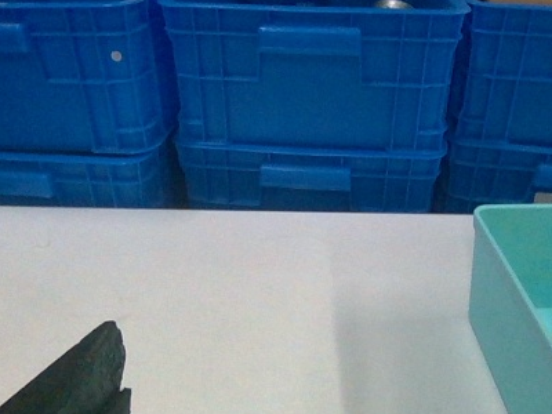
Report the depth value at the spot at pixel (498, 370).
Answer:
Around 39.2 centimeters.
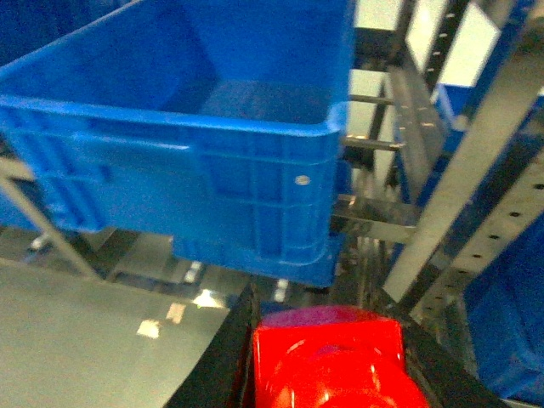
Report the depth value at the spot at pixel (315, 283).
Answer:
Around 80.5 centimeters.
